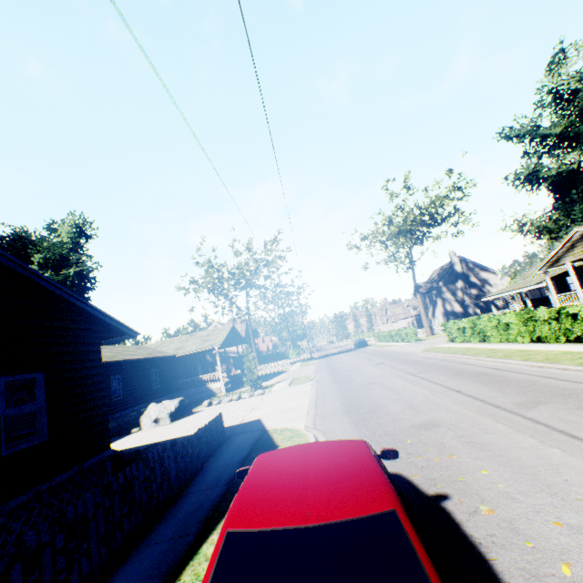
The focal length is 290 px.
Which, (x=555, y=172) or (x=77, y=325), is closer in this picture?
(x=77, y=325)

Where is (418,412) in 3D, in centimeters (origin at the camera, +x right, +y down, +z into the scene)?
(393, 374, 902)

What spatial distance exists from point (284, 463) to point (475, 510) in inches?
127

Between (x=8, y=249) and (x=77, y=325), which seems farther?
(x=8, y=249)

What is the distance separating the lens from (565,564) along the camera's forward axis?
304 centimetres

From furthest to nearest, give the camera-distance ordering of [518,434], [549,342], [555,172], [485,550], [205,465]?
[555,172] → [549,342] → [205,465] → [518,434] → [485,550]

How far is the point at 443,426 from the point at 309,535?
22.6ft

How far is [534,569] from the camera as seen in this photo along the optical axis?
3.07 m

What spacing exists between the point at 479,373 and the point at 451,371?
74.2 inches

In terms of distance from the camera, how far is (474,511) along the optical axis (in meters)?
4.14

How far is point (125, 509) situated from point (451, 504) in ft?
18.0

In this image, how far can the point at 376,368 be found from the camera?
68.1 feet

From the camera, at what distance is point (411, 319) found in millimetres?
67438

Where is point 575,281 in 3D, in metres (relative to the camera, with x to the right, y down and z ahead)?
(23.13, -0.78, 23.77)

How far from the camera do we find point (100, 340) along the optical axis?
30.8 ft

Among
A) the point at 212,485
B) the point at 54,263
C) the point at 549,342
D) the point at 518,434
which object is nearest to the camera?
the point at 518,434

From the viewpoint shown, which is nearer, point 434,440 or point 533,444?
point 533,444

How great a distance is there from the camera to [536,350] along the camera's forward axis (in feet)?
45.5

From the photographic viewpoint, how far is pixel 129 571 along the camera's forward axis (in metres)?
4.40

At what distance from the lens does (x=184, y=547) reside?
468cm

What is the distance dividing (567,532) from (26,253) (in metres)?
52.7

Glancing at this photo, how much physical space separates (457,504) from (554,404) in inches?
198

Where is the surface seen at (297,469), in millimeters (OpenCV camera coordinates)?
(57, 1702, 2785)
